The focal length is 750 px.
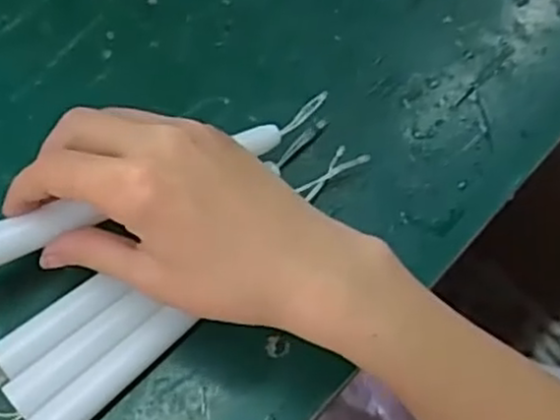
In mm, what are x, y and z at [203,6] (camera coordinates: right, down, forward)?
(-41, -108, 396)

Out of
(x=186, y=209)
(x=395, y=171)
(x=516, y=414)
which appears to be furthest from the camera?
(x=395, y=171)

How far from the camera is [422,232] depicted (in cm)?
34.9

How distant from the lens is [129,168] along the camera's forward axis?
251 mm

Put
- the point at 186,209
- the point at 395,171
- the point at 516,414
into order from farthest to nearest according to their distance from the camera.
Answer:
the point at 395,171
the point at 516,414
the point at 186,209

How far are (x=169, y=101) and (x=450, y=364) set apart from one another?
190 millimetres

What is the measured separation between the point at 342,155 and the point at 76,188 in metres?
0.148

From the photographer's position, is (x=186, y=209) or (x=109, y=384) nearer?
(x=186, y=209)

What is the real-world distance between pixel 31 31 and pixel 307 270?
8.52 inches

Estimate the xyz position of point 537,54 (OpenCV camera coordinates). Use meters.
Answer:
(0.134, -0.081, 0.400)

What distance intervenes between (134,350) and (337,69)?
179mm

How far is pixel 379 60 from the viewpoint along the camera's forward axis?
393 mm

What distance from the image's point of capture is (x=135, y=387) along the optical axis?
308mm

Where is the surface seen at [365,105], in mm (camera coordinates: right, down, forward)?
(43, -52, 379)

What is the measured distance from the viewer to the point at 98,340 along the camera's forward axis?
0.305 m

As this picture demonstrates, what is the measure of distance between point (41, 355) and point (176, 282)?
79 mm

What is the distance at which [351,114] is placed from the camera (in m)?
0.375

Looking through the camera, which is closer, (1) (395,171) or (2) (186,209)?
(2) (186,209)

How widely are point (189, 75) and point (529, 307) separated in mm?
814

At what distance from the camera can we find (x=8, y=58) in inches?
14.77

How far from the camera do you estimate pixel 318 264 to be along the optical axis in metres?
0.261

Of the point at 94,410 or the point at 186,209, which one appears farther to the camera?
the point at 94,410

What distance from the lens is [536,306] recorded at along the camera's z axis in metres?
1.068
